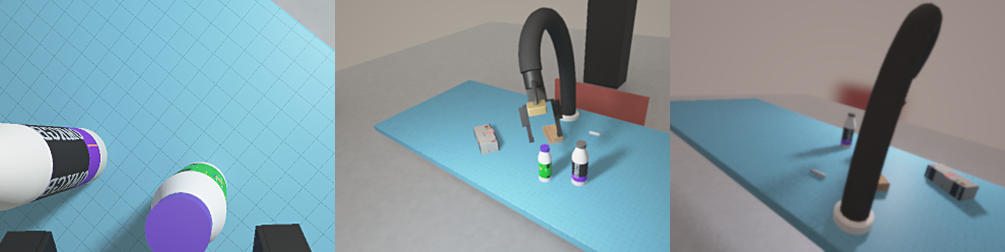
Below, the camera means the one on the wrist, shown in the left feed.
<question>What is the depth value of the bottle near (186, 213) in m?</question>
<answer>0.145m</answer>
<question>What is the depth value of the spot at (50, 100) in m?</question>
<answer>0.296m</answer>
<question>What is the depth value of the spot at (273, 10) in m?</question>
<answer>0.264m</answer>
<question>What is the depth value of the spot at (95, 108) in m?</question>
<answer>0.288m</answer>
